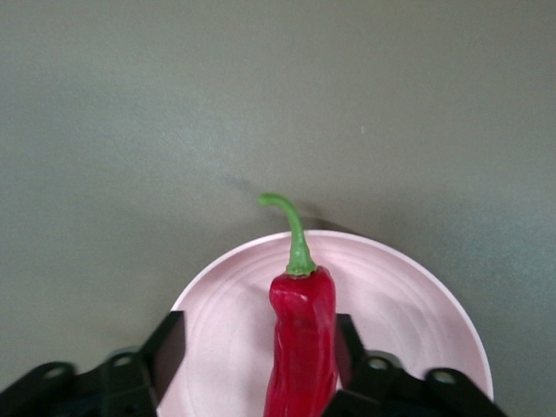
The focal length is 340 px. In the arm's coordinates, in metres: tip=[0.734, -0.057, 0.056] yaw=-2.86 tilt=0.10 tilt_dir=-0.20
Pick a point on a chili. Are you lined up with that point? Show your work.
Chili: pixel (301, 340)
Where the gripper would land: (271, 307)
Gap right in the image ≈ 0.020 m
Gap up in the image ≈ -0.005 m
Image right, in the arm's axes = (cos(yaw), sin(yaw)) = (cos(-2.86), sin(-2.86)) = (-0.961, -0.278)
Image up, in the arm's axes = (-sin(yaw), cos(yaw)) = (0.278, -0.961)
Move = gap right × image right + gap up × image up = 0.020 × (-0.961, -0.278) + (-0.005) × (0.278, -0.961) = (-0.021, -0.001) m
Goal = tip + move = (0.734, -0.057) + (-0.021, -0.001) = (0.713, -0.058) m
Length of the move = √((-0.021)² + (-0.001)²) = 0.021 m
Lined up (within 0.02 m)? 0.021 ≥ 0.02, so no
